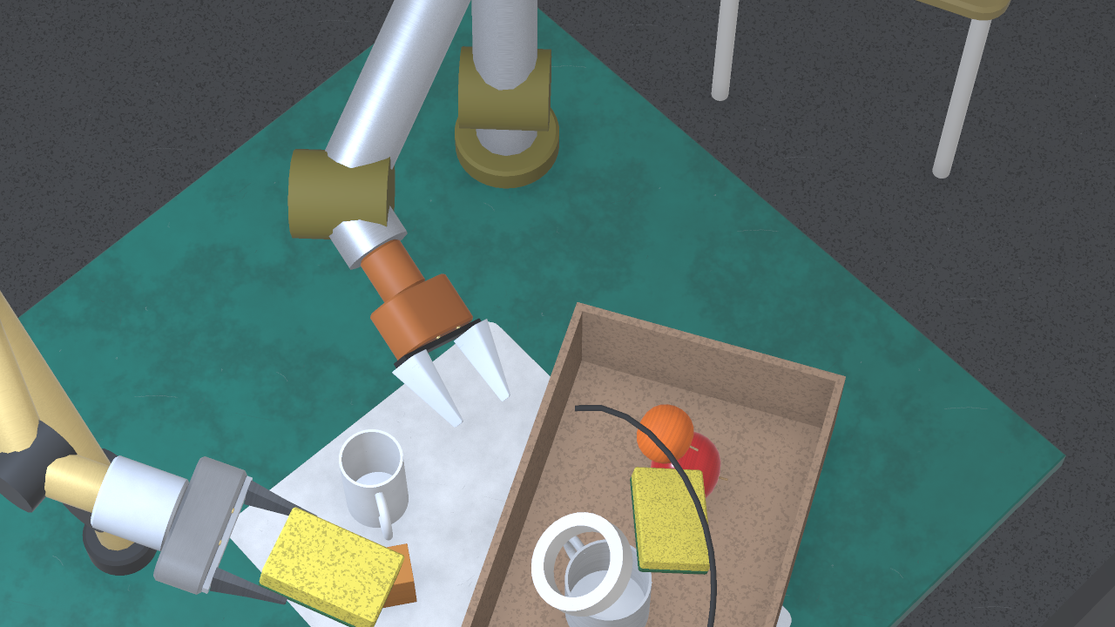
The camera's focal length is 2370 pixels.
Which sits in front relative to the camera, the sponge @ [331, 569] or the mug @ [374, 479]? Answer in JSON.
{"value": "sponge"}

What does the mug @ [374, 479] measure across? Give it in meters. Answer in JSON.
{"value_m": 0.07}

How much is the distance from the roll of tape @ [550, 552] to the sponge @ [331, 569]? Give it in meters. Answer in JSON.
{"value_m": 0.36}

